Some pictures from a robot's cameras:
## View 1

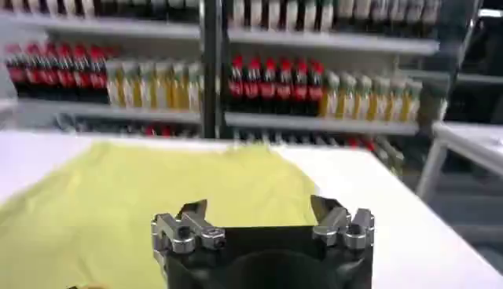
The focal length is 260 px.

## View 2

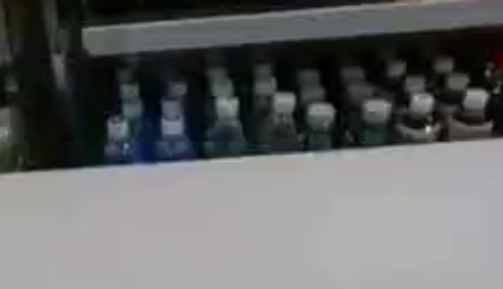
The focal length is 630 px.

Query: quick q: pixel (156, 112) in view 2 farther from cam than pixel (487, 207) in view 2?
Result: Yes
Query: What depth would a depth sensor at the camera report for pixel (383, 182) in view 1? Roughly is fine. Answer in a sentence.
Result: Pixel (383, 182) in view 1 is at a depth of 17 inches.
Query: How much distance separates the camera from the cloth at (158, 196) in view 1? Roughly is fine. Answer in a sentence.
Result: The cloth at (158, 196) in view 1 is at a depth of 14 inches.
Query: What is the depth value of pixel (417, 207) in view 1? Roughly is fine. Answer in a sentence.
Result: The distance from the camera to pixel (417, 207) in view 1 comes out to 15 inches.
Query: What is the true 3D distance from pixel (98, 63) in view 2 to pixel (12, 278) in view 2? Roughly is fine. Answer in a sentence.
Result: The real-world distance between pixel (98, 63) in view 2 and pixel (12, 278) in view 2 is approximately 26 inches.
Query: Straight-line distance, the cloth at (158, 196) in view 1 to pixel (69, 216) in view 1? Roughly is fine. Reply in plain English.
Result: Straight-line distance, the cloth at (158, 196) in view 1 to pixel (69, 216) in view 1: 4 inches.
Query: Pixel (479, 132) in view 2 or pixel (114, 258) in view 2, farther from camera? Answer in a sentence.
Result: For pixel (479, 132) in view 2 versus pixel (114, 258) in view 2, the deeper object is pixel (479, 132) in view 2.
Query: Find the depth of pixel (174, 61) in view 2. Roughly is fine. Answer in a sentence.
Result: Along the camera's viewing axis, pixel (174, 61) in view 2 is 42 inches out.
